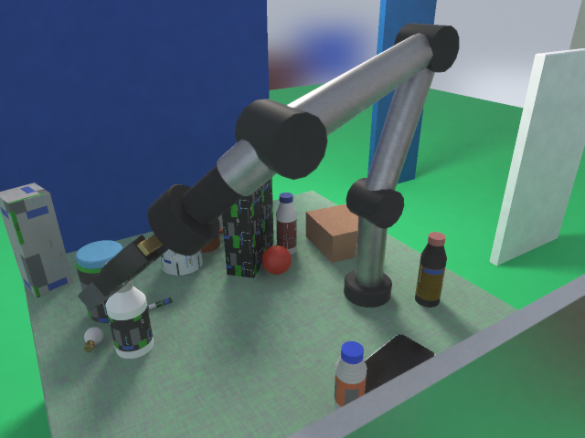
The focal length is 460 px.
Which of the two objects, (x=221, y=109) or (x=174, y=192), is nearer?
(x=174, y=192)

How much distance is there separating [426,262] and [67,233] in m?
0.99

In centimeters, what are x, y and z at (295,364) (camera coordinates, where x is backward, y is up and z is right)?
(-72.7, -23.2, 0.5)

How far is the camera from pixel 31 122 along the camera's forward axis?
114.0 centimetres

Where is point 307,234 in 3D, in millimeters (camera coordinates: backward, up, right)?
(-1092, -38, 36)

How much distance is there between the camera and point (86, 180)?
1263 mm

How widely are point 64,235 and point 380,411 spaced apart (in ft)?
3.94

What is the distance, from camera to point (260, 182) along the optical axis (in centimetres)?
49.3

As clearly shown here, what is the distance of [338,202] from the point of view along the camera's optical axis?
2792mm

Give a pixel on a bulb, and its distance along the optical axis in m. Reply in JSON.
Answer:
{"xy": [92, 338], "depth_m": 0.751}

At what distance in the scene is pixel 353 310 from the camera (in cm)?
84.9

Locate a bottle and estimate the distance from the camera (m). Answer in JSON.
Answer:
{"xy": [349, 374], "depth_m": 0.605}

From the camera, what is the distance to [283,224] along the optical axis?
3.264ft

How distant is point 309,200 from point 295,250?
0.948 feet

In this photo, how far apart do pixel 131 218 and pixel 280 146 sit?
1.05 meters

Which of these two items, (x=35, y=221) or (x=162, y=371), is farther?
(x=35, y=221)

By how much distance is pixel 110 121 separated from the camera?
123.8 cm

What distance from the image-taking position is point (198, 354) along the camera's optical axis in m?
0.75

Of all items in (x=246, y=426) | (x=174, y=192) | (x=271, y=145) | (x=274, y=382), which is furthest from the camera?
(x=274, y=382)
